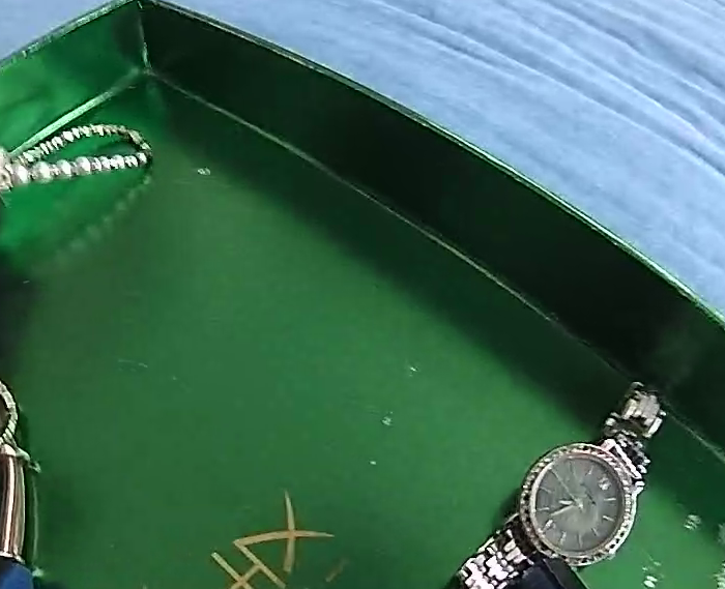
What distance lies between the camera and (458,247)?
0.162 metres

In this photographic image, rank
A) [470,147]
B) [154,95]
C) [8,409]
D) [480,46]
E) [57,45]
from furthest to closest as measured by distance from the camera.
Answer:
[480,46]
[154,95]
[57,45]
[470,147]
[8,409]

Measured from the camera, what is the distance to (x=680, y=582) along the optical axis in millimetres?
117

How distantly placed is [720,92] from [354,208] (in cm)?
19.8

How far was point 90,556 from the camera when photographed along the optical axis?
0.364 ft

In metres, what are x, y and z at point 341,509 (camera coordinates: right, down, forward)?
(-0.004, 0.043, 0.122)

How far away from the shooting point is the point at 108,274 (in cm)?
15.4

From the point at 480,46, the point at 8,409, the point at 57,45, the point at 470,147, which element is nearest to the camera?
the point at 8,409

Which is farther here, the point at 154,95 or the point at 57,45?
the point at 154,95

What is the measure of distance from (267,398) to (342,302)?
31mm

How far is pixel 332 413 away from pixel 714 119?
21.0 cm

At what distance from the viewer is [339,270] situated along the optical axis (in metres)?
0.158

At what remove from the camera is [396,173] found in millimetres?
164

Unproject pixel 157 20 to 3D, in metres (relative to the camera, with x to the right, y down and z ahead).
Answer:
(-0.062, -0.090, 0.183)

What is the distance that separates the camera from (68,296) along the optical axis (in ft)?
0.487

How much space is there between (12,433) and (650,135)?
0.225 m

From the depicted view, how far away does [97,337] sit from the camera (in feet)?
0.466

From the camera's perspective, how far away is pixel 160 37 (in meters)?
0.188

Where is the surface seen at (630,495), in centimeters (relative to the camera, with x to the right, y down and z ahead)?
(5.8, 4.0, 12.3)

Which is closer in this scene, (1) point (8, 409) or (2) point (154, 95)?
(1) point (8, 409)

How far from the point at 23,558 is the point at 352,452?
0.073m
